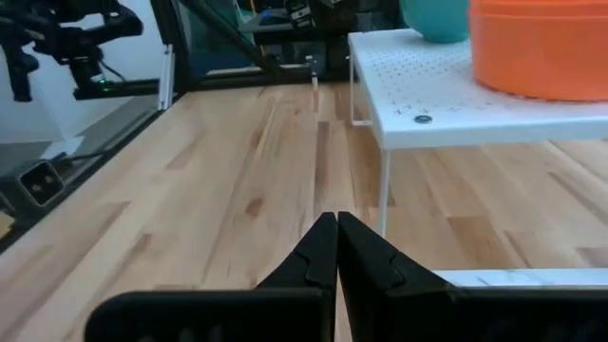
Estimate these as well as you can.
please estimate depth for the spot at [169, 146]
A) 25 centimeters B) 90 centimeters C) 48 centimeters D) 169 centimeters
Answer: C
The spot at [541, 42] or the spot at [37, 164]: which one is nearer the camera?
A) the spot at [541, 42] B) the spot at [37, 164]
Answer: A
What's the camera depth reading for the spot at [42, 133]?
A) 846 centimeters B) 395 centimeters C) 184 centimeters
Answer: C
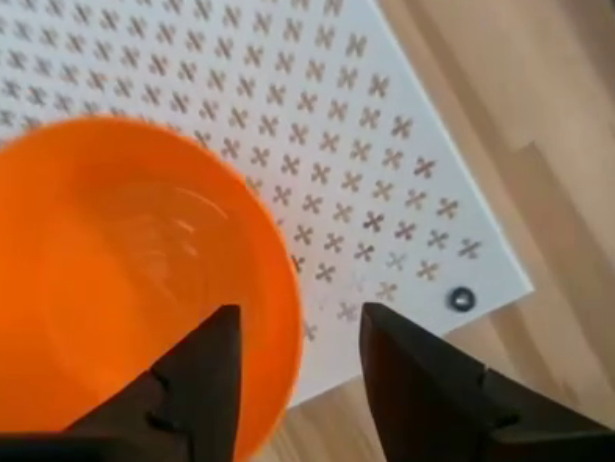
please estimate depth for the spot at [11, 401]
A) 34 centimeters B) 16 centimeters C) 70 centimeters D) 147 centimeters
Answer: B
The spot at [595, 218] or the spot at [390, 293]: which one is nearer the camera?
A) the spot at [595, 218] B) the spot at [390, 293]
Answer: B
What's the camera depth reading for the spot at [229, 301]?
A) 4 centimeters B) 6 centimeters C) 18 centimeters D) 11 centimeters
Answer: C
